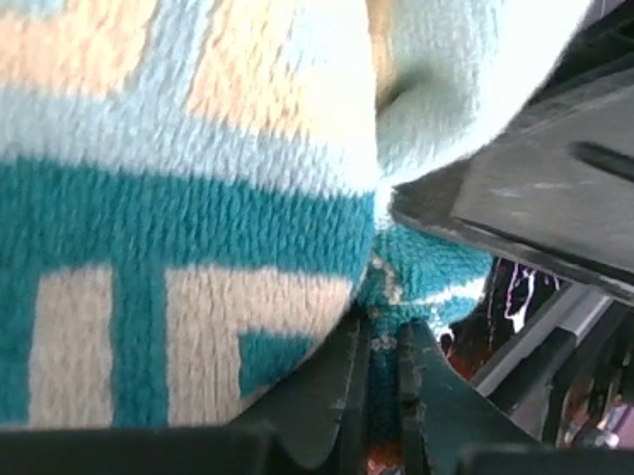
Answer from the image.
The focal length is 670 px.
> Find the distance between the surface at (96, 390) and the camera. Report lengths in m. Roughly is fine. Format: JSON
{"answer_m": 0.10}
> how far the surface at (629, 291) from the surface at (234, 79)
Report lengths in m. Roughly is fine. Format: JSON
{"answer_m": 0.09}
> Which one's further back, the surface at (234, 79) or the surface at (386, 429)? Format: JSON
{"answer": "surface at (386, 429)"}
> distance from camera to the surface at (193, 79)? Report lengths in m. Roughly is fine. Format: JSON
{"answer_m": 0.09}
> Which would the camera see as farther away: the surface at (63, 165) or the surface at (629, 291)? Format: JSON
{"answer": "surface at (629, 291)"}
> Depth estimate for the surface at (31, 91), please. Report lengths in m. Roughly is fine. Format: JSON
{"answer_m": 0.08}
